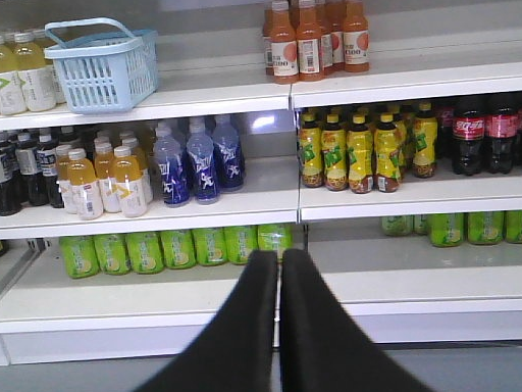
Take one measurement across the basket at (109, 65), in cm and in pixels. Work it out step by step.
True size ≈ 25.9 cm
Edge pixels: (54, 68), (156, 63)
Size in the image = sqrt((156 - 54)^2 + (68 - 63)^2) = 102 px
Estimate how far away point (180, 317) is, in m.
1.348
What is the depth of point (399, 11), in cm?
142.8
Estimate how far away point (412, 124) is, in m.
1.353
